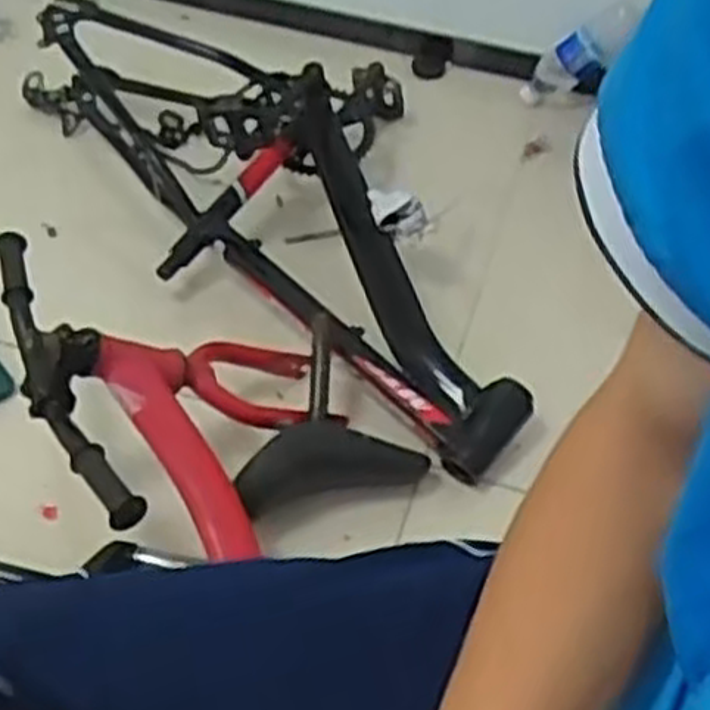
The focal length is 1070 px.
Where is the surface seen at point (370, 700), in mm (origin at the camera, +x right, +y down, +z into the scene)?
(8, 180, 561)

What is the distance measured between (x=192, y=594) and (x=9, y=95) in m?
1.227

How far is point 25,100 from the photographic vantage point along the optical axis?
1.597 metres

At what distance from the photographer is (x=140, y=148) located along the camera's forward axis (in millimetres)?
1380

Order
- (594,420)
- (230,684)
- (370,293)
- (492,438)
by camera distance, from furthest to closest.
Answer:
(370,293)
(492,438)
(230,684)
(594,420)

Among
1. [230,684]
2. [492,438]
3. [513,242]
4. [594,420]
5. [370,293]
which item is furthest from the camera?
[513,242]

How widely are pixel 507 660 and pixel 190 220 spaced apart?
101.8 cm

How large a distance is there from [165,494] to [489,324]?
48.3 cm

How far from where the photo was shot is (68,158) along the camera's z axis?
5.245 feet

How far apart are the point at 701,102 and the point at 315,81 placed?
3.802 ft

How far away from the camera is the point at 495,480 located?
121.8 centimetres

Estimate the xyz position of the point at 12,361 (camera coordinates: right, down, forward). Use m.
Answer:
(-0.411, 0.008, 1.278)

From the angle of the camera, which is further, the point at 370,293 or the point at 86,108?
the point at 86,108

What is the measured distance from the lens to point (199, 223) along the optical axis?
1.357m

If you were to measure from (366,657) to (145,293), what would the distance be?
891mm

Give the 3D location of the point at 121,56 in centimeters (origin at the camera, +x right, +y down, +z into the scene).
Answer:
(-32.5, -41.5, 147.6)

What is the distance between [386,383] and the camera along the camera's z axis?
4.058ft

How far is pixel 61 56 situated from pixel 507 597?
1.287m

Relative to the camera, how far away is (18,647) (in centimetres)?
58.7

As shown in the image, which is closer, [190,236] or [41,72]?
[190,236]

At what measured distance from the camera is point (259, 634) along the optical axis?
0.585 meters

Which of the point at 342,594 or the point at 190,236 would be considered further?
the point at 190,236

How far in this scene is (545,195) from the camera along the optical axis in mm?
1587
